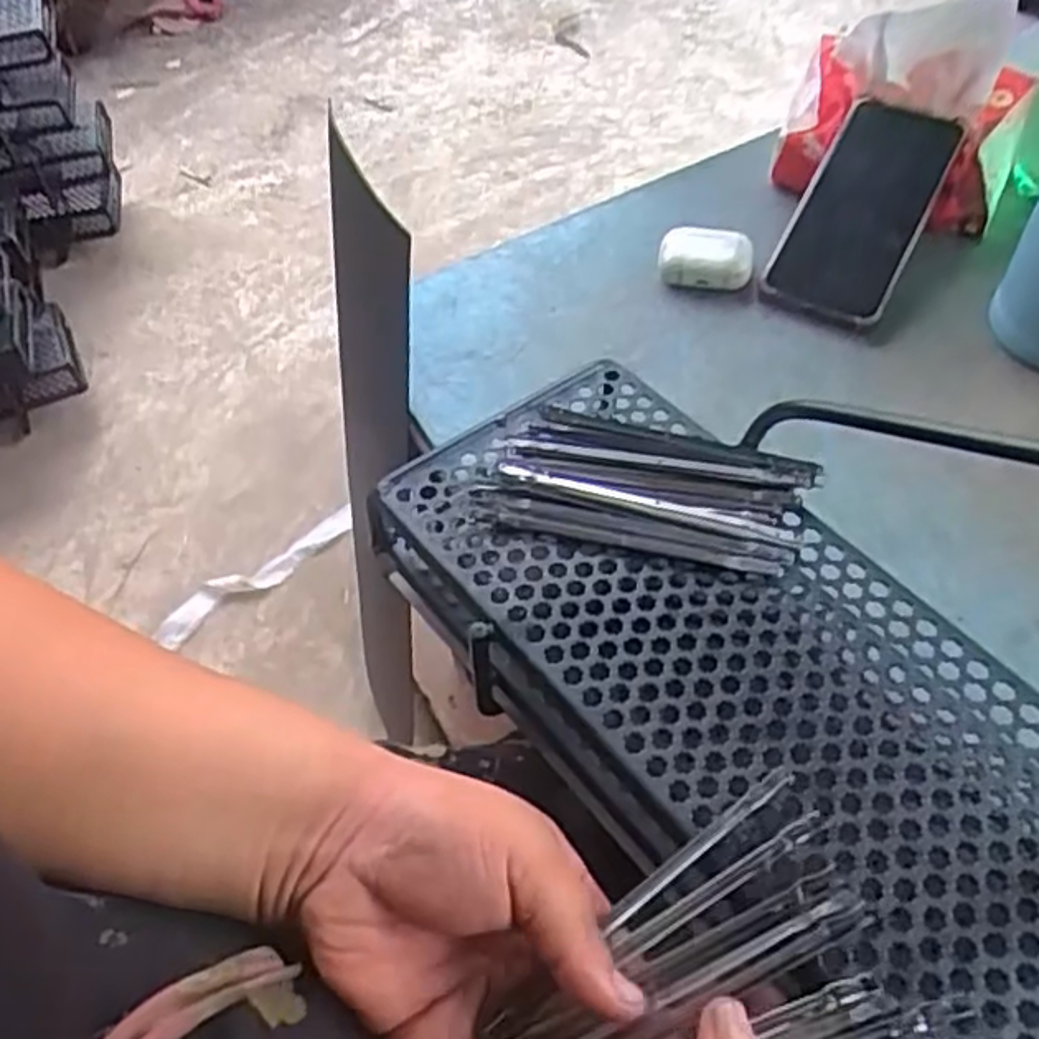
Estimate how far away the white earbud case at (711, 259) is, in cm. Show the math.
Edge pixels: (658, 254), (753, 263)
Physical span across the line of sight ~ 6.5 cm
Span in the image = sqrt((753 - 658)**2 + (263 - 254)**2) = 95 px
Focal length ~ 970 px
Distance = focal length * physical span / span in the image = 970 * 6.5 / 95 = 66.4 cm
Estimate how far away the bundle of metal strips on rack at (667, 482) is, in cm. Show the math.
Edge pixels: (488, 458), (802, 524)
Physical span across the line of sight ~ 14.2 cm
Span in the image = sqrt((802 - 488)**2 + (524 - 458)**2) = 321 px
Distance = focal length * physical span / span in the image = 970 * 14.2 / 321 = 42.9 cm
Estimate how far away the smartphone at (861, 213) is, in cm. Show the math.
Edge pixels: (913, 111), (813, 314)
Physical span across the line of sight ~ 15.2 cm
Span in the image = sqrt((913 - 813)**2 + (314 - 111)**2) = 226 px
Distance = focal length * physical span / span in the image = 970 * 15.2 / 226 = 65.2 cm
